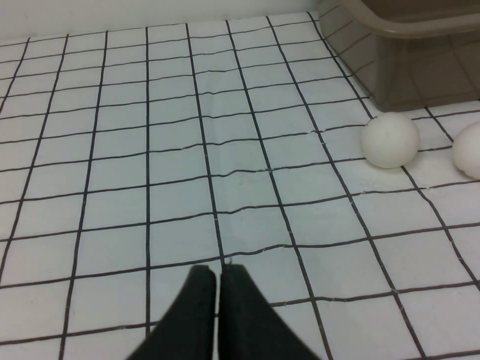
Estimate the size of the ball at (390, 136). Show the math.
Actual span: about 3.9 cm
Opposite edges: (390, 112), (390, 168)
Span in the image = 168 - 112 = 56 px
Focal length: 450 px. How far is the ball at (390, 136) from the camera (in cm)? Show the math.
Depth = focal length * actual span / span in the image = 450 * 3.9 / 56 = 31.3 cm
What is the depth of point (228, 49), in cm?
48.3
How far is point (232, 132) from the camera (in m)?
0.38
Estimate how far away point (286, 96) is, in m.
0.41
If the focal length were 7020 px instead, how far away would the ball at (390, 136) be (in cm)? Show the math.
Depth = focal length * actual span / span in the image = 7020 * 3.9 / 56 = 488.9 cm
